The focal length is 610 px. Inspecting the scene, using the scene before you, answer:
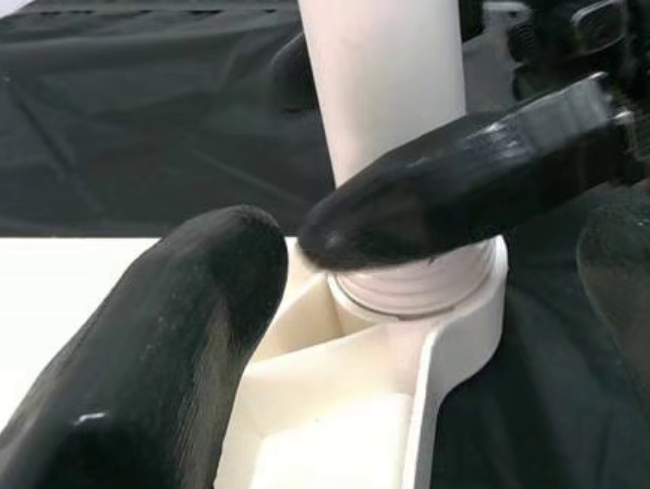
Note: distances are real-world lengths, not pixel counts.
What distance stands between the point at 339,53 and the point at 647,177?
7.8 centimetres

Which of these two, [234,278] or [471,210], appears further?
[471,210]

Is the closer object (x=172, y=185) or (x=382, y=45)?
(x=382, y=45)

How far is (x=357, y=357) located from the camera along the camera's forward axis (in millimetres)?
179

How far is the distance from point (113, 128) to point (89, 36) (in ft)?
0.481

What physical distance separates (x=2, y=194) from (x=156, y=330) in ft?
0.951

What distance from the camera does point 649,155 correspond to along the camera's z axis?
0.423 ft

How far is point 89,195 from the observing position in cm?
30.0

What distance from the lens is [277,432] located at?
0.186 m

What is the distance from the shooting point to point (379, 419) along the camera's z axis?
178 millimetres

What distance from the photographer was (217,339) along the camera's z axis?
0.074 m

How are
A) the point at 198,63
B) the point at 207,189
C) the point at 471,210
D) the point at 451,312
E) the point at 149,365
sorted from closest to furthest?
the point at 149,365
the point at 471,210
the point at 451,312
the point at 207,189
the point at 198,63

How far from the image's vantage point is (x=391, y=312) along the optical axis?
6.98 inches

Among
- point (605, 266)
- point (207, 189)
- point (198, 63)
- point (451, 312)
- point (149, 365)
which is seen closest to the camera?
point (149, 365)

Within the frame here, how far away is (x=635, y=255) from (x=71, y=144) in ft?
1.043

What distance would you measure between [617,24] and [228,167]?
0.194 meters

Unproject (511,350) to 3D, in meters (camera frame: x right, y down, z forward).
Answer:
(0.060, 0.034, 0.195)

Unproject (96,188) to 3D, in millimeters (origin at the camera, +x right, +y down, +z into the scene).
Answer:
(-110, -27, 303)

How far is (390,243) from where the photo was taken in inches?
5.29

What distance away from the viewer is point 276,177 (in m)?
0.277

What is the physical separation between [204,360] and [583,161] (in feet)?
0.293

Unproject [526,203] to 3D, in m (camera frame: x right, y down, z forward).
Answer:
(0.042, -0.008, 0.124)

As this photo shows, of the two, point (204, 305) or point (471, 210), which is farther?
point (471, 210)
